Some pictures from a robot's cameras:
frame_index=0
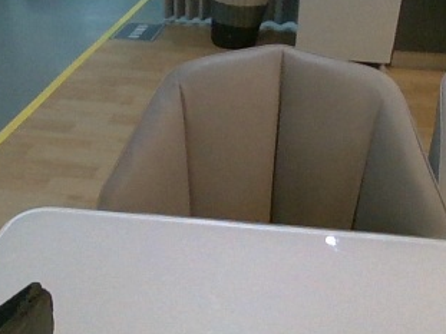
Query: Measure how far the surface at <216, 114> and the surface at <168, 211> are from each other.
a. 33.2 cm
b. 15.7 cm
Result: b
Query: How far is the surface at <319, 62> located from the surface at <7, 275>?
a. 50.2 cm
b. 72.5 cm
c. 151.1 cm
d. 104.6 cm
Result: a
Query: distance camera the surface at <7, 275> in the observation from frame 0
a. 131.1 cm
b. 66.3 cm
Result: b
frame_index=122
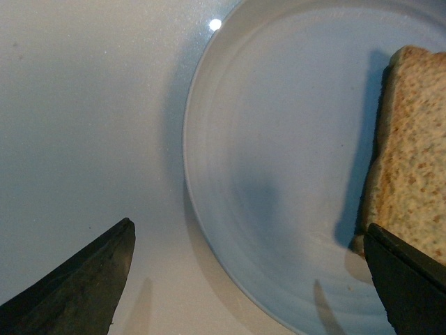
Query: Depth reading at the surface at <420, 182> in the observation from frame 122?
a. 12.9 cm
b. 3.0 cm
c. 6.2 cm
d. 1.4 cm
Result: a
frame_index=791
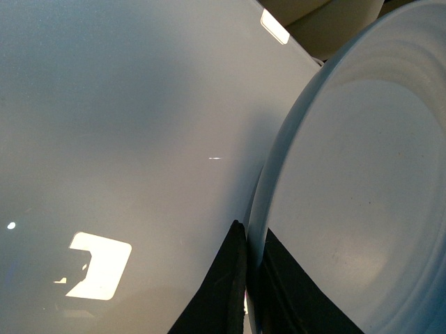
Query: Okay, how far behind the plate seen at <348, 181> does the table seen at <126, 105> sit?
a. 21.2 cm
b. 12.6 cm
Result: a
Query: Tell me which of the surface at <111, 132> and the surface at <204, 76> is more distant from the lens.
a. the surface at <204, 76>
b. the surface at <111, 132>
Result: a
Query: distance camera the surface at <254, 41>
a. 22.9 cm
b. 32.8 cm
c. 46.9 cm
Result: c
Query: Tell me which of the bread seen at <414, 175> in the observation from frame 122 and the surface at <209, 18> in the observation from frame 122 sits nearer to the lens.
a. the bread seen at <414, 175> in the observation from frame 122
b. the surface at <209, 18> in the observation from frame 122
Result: a
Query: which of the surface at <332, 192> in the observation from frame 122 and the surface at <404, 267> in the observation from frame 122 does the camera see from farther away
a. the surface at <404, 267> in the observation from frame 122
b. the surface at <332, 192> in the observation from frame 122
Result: b
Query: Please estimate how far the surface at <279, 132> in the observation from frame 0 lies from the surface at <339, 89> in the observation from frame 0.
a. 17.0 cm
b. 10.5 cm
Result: b
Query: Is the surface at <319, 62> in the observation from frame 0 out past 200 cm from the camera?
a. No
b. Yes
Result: a
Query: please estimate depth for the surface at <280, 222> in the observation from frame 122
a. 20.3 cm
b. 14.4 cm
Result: b
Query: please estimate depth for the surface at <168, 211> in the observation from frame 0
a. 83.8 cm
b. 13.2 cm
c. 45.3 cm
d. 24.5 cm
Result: a
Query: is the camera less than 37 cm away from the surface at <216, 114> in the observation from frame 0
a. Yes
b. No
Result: b
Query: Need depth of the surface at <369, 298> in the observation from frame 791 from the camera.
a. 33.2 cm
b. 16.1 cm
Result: b
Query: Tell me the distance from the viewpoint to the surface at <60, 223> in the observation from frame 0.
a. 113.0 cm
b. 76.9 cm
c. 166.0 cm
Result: b
